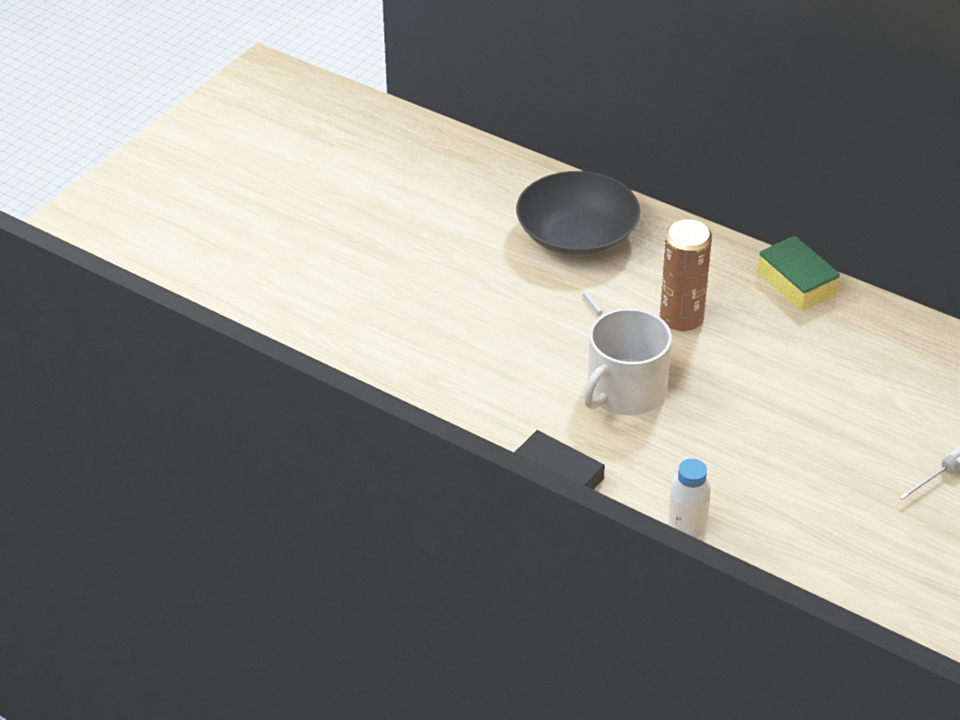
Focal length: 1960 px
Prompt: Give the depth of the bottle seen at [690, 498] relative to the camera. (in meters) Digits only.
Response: 2.04

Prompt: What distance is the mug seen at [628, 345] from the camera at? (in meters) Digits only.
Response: 2.26

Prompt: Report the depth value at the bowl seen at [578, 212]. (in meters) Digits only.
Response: 2.47

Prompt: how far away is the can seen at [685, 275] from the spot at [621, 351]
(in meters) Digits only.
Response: 0.11

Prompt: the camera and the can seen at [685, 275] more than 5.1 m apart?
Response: No.

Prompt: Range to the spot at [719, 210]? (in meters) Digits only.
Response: 2.88

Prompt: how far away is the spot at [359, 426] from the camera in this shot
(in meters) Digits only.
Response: 1.75

